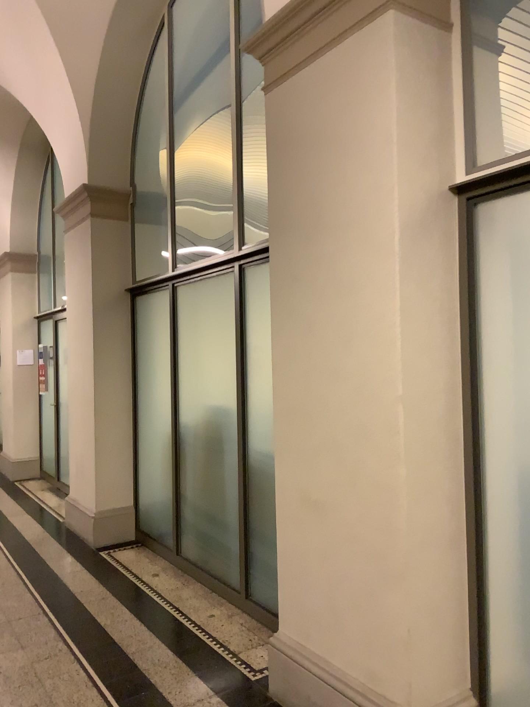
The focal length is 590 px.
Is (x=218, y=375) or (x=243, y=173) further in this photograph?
(x=218, y=375)

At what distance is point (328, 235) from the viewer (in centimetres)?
239

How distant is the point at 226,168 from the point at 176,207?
2.39 ft

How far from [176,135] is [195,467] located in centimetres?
246

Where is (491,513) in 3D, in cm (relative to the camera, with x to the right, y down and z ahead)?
(86, 64, 223)

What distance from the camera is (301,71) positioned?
2549mm

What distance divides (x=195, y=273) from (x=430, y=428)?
2.41m

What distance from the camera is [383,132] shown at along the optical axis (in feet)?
7.05

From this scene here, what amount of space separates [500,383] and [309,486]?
882 millimetres

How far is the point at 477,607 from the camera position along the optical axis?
220 cm

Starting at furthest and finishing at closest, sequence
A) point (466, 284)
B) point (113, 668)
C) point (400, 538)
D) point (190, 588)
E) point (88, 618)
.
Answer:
point (190, 588), point (88, 618), point (113, 668), point (466, 284), point (400, 538)

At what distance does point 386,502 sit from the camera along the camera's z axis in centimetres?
216

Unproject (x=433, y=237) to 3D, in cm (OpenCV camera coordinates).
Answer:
(64, -41, 222)

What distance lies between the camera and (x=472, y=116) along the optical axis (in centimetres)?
228

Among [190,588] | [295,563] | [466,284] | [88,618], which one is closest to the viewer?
[466,284]

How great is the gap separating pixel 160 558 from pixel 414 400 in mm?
3111

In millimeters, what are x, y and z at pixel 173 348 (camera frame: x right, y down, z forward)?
(-673, 17, 4398)

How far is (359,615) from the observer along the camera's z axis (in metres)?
2.26

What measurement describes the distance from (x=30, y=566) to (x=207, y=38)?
399 centimetres

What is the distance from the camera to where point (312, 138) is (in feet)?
8.16

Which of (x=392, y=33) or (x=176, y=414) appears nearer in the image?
(x=392, y=33)

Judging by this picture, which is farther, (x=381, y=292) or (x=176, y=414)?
(x=176, y=414)

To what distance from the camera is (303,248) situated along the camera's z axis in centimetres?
254
